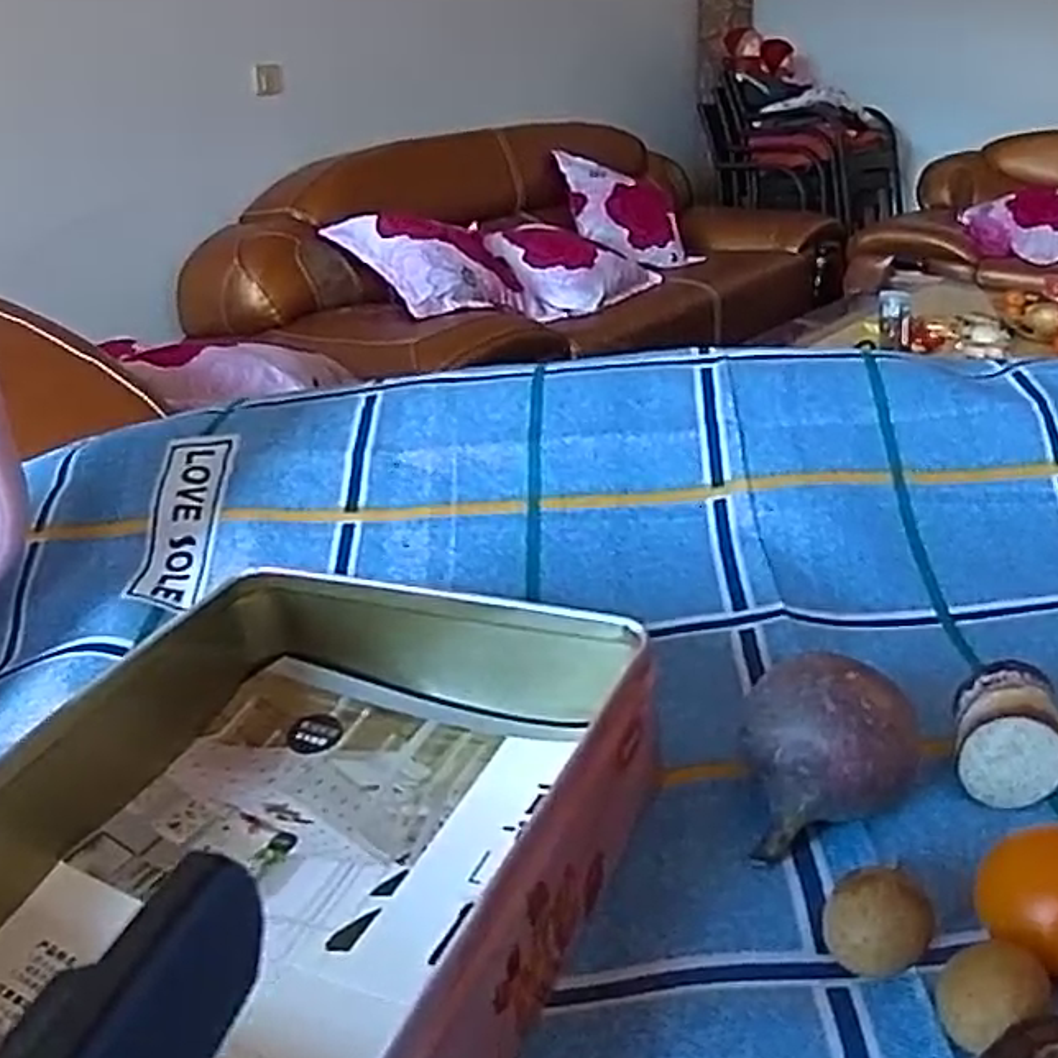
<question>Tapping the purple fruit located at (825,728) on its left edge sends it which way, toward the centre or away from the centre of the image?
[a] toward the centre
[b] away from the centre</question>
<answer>[b]</answer>
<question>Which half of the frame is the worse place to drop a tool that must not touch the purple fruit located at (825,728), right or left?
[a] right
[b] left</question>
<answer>[a]</answer>
